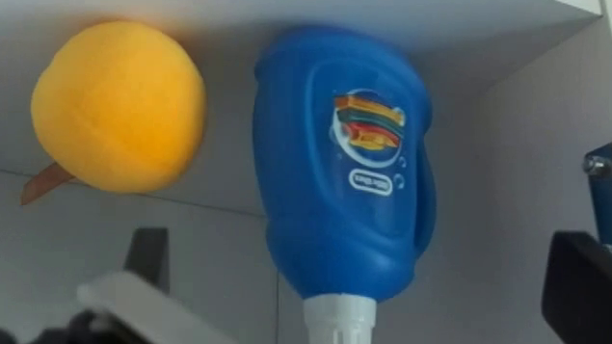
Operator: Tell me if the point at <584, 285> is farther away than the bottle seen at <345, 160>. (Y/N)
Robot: N.
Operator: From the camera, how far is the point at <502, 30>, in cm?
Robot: It's roughly 27.9 cm from the lens.
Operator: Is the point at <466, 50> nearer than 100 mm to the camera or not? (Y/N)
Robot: N.
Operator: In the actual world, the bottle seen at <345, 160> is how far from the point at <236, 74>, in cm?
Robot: Around 8.2 cm, point to point.
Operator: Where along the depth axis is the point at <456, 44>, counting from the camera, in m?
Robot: It's roughly 0.287 m from the lens.
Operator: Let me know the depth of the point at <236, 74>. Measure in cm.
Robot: It's 30.5 cm away.
